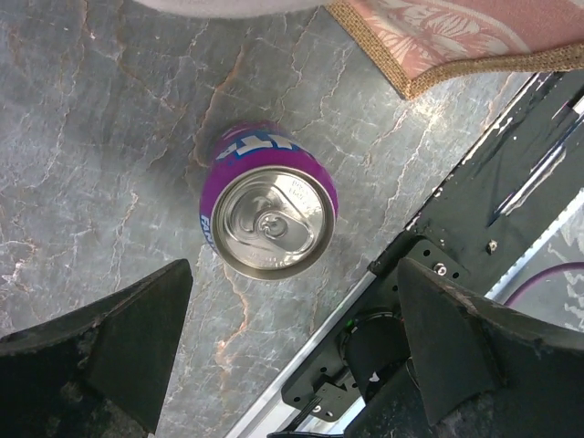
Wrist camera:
lens-to-point at (x=400, y=49) distance: 237 mm
the purple aluminium can near (x=265, y=210)/the point at (x=33, y=201) farther from lens: the point at (x=33, y=201)
depth of the point at (x=393, y=272): 305 mm
